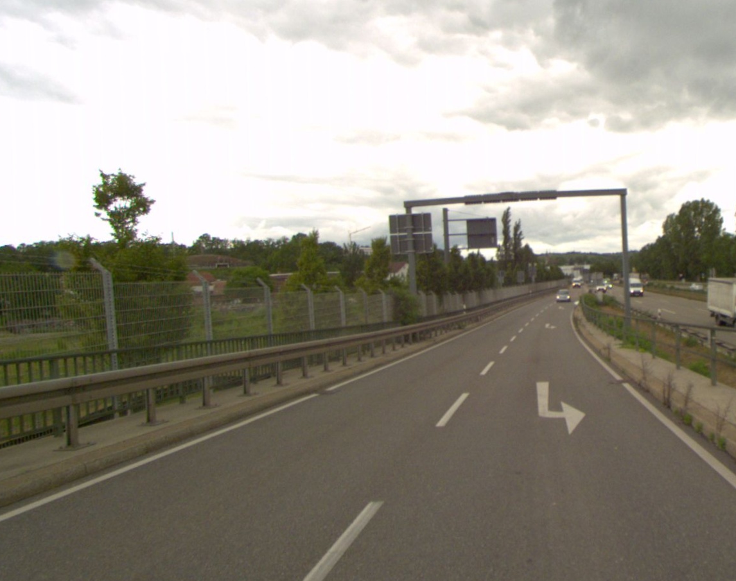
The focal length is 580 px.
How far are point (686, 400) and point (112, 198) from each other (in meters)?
10.9

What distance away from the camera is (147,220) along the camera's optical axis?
1307cm

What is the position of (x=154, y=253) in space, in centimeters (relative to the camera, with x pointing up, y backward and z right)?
(69, -1331, -397)

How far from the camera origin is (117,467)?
7.35 m

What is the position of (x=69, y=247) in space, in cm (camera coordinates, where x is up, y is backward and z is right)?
(74, -1250, -508)

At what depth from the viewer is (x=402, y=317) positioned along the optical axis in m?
24.9

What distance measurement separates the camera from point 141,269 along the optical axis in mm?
12704

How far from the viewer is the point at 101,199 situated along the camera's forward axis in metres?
12.7

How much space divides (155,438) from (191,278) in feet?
13.8

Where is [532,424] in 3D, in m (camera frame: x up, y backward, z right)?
(-1.90, -7.95, 2.34)

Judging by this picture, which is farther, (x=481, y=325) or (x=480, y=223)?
(x=480, y=223)

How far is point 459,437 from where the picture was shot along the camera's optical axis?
7604mm

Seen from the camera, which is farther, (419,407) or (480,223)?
(480,223)

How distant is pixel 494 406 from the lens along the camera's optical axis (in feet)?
32.0

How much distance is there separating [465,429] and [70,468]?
4.52 metres

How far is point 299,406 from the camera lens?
11.4m

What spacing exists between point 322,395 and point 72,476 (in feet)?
19.8

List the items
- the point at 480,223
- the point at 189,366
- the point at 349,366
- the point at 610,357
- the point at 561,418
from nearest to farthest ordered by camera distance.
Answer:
the point at 561,418
the point at 189,366
the point at 610,357
the point at 349,366
the point at 480,223

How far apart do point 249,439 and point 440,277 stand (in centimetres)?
2705

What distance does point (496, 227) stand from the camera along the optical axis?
151 ft

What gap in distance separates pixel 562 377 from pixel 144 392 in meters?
8.36

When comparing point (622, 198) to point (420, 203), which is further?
point (420, 203)

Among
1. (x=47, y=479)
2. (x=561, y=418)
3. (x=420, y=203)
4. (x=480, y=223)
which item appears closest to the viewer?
(x=47, y=479)
